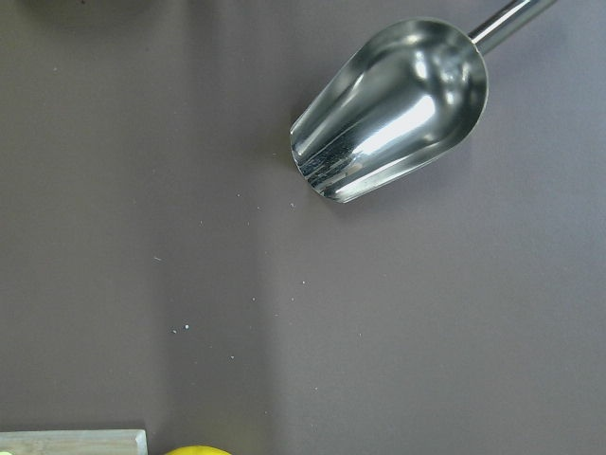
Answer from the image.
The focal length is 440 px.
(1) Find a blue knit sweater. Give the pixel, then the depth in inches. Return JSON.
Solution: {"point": null, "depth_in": null}
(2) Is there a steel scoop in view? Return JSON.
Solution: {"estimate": true}
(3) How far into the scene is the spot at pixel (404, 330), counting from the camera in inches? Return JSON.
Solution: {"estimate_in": 13.8}
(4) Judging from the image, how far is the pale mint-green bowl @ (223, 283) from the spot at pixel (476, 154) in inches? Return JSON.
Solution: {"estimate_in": null}
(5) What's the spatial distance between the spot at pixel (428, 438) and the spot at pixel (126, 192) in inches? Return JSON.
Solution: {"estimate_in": 12.4}
